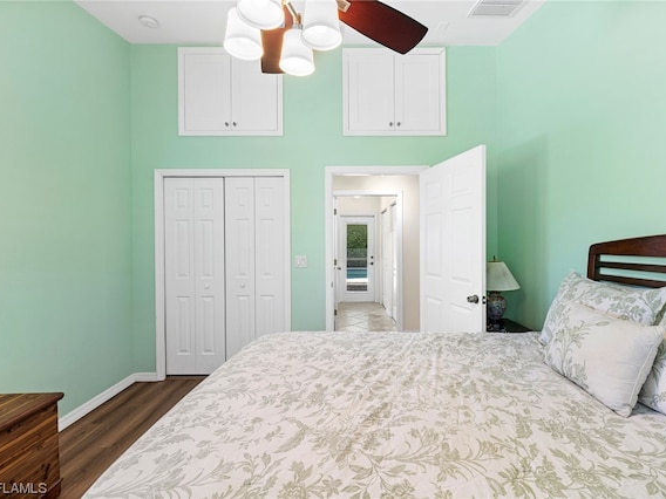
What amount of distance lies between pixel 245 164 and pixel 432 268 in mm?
1975

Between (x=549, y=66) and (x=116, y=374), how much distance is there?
4254 millimetres

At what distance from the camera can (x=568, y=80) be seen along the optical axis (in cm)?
210

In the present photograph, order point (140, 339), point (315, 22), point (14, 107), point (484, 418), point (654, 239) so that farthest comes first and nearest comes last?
point (140, 339), point (14, 107), point (654, 239), point (315, 22), point (484, 418)

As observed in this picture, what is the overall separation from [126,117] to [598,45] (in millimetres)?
3664

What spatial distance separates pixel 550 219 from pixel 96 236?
3495mm

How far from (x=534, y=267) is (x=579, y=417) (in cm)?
175

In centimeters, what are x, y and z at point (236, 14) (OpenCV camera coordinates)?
(-40, -99, 140)

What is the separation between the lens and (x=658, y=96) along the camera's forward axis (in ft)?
5.03

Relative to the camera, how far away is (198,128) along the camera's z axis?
3.11 m

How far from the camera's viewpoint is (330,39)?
4.53 ft

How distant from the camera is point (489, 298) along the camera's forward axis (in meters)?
2.54

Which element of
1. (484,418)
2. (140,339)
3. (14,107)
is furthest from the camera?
(140,339)

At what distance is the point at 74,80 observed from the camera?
2.49 meters

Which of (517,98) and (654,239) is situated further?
(517,98)

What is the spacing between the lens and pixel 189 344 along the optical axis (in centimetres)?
323

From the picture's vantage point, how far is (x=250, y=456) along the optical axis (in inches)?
33.7

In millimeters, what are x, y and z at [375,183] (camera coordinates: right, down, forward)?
(633, -961, 4737)

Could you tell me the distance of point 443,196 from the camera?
269 centimetres

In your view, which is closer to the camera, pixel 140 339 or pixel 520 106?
pixel 520 106

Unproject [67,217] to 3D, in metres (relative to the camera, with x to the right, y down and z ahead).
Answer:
(-1.89, -0.23, 2.41)

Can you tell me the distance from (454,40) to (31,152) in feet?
11.0
